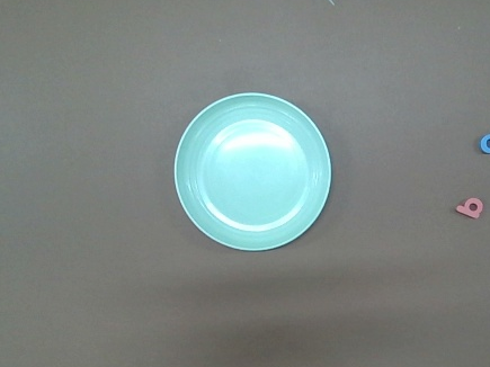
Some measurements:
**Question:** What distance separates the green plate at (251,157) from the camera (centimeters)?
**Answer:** 56.9cm or so.

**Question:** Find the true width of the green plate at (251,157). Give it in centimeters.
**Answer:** That'd be about 19.7cm.

